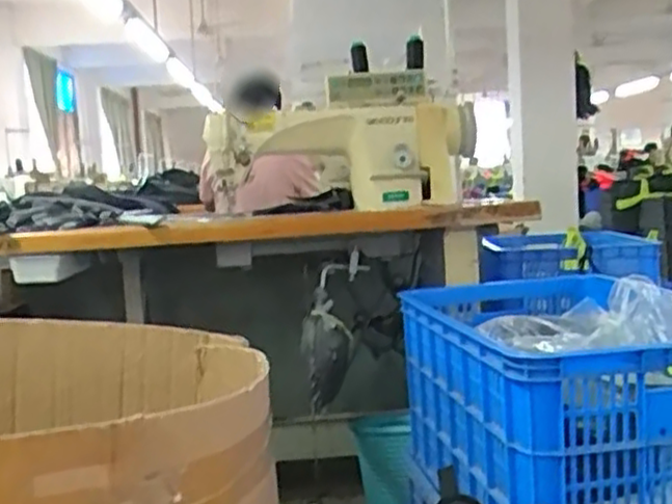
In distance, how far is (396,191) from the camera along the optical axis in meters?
1.530

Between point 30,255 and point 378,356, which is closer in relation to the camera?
point 30,255

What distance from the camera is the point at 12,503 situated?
506mm

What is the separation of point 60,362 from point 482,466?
0.613 meters

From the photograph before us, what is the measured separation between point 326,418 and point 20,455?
4.237ft

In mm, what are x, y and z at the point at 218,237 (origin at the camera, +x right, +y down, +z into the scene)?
(-225, -28, 1425)

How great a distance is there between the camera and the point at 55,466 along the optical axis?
1.715 feet

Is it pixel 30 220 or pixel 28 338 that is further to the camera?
pixel 30 220

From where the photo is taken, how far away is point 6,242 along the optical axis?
1.364m

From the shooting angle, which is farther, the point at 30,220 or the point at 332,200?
the point at 332,200

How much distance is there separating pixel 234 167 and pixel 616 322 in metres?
0.822

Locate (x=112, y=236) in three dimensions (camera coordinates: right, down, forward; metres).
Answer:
(-0.417, -0.029, 1.388)

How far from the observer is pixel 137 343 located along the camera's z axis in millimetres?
1055

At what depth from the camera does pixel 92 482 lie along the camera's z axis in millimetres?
539

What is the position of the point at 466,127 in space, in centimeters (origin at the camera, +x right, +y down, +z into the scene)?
(26.0, -24.8, 148.0)

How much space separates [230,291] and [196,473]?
120.3 centimetres

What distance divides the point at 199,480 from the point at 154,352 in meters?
0.443

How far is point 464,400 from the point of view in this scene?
107.2cm

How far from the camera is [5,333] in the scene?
3.418 ft

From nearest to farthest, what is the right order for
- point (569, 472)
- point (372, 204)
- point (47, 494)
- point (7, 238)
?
1. point (47, 494)
2. point (569, 472)
3. point (7, 238)
4. point (372, 204)

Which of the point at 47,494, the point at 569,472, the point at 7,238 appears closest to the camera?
the point at 47,494

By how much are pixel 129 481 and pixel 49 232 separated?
957 millimetres

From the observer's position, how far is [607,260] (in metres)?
1.912
